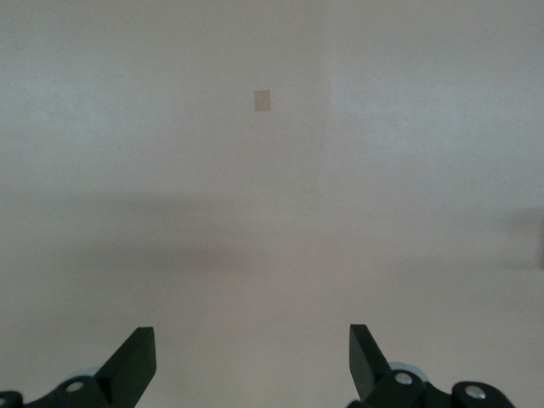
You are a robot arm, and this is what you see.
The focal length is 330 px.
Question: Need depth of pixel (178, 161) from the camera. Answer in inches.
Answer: approximately 20.2 in

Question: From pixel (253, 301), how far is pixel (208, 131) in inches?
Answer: approximately 11.2 in

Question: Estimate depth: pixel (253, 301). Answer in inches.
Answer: approximately 21.5 in

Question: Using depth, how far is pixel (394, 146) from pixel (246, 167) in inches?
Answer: approximately 9.1 in

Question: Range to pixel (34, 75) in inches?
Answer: approximately 19.6 in

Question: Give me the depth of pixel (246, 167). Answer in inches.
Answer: approximately 20.2 in

